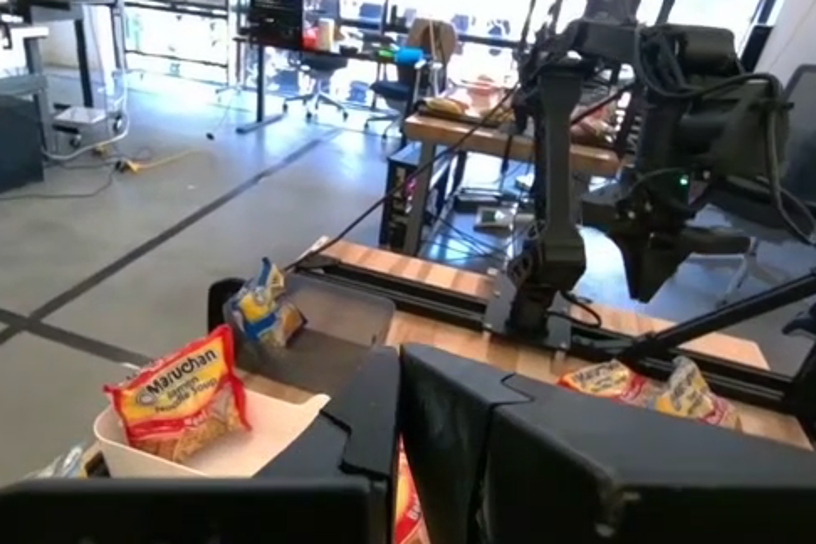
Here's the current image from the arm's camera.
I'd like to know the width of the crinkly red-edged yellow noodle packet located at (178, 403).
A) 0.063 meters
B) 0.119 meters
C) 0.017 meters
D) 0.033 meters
B)
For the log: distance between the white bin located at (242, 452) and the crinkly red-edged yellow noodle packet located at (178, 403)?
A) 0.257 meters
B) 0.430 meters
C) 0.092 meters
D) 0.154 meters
C)
